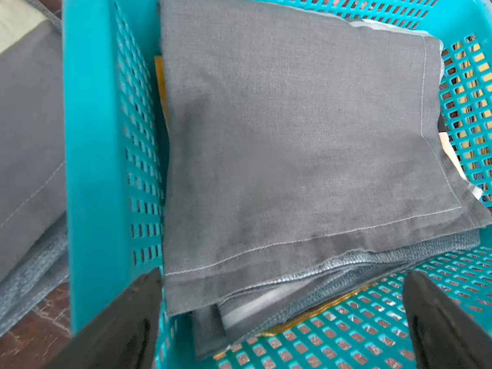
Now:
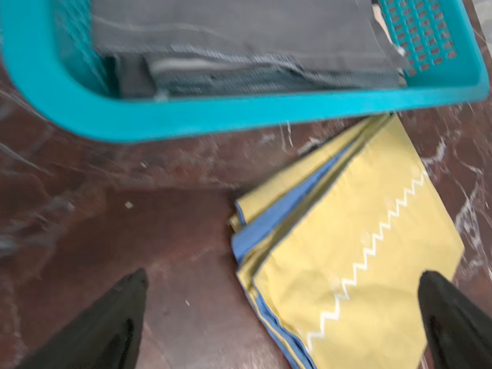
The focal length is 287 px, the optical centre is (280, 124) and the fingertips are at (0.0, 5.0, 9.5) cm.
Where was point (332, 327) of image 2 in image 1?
out of view
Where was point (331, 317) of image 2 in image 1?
out of view
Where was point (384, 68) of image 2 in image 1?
[463, 229]
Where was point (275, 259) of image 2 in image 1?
out of view
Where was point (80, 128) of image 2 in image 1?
out of view
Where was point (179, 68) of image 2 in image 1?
[251, 312]
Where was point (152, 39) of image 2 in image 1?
[224, 284]
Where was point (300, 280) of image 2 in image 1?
out of view
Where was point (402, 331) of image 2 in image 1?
out of view
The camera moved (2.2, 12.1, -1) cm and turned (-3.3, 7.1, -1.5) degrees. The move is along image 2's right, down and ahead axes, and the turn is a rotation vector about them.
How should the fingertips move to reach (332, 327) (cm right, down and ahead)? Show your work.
Same point in image 1: out of view, so can't triangulate
Depth ≈ 22.1 cm
Right of the camera ≈ 4.0 cm
Down from the camera ≈ 14.6 cm
Offset = (right, down, depth) - fingertips = (4.0, 14.6, 22.1) - (0.0, 5.0, 9.5) = (4.0, 9.6, 12.6) cm
Between the fingers? no
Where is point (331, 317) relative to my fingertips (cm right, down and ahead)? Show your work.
Same point in image 1: out of view, so can't triangulate
Depth ≈ 22.3 cm
Right of the camera ≈ 4.0 cm
Down from the camera ≈ 14.1 cm
Offset = (right, down, depth) - fingertips = (4.0, 14.1, 22.3) - (0.0, 5.0, 9.5) = (4.0, 9.1, 12.8) cm
Between the fingers? no
